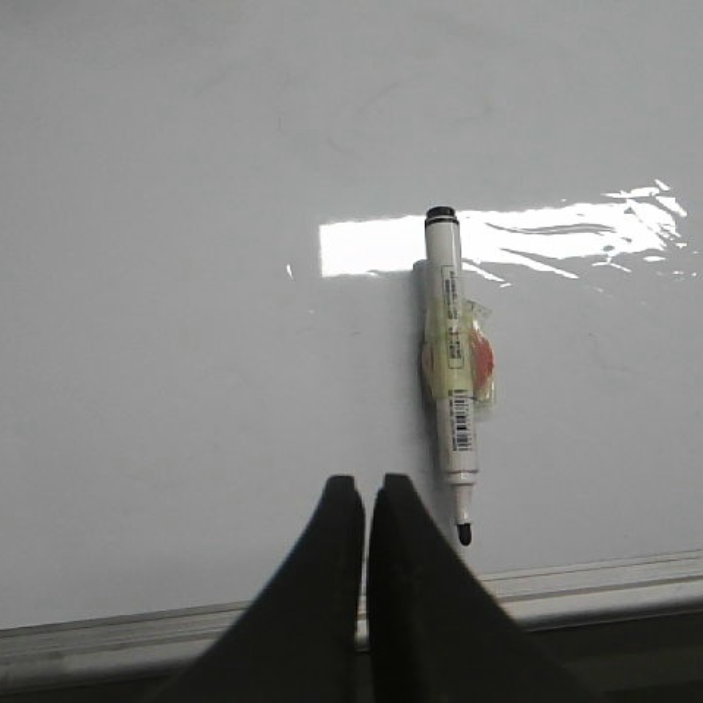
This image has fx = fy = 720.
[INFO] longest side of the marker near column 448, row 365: 0.14m
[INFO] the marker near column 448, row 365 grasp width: 0.02m
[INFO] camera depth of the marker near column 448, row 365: 0.29m
